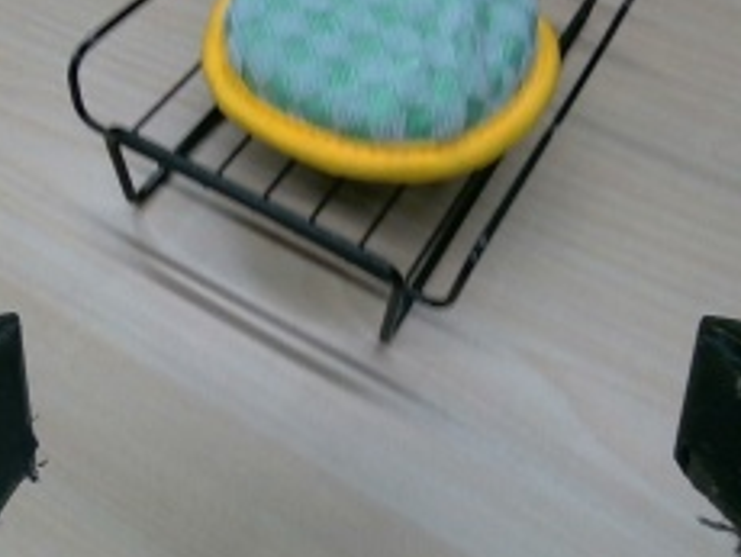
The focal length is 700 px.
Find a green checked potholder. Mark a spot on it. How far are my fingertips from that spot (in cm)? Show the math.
Where the fingertips would meet: at (347, 336), depth ≈ 11.2 cm
Green checked potholder: at (381, 14), depth ≈ 22.3 cm
Forward = object depth - fingertip depth = 22.3 - 11.2 = 11.1 cm
Right of the fingertips ≈ 2.0 cm
Down from the fingertips ≈ -9.6 cm
Straight-line distance = sqrt(forward^2 + right^2 + down^2) = sqrt(11.1^2 + 2.0^2 + (-9.6)^2) = 14.8 cm
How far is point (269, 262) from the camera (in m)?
0.254
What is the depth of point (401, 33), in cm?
21.8
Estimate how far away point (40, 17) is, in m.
0.319
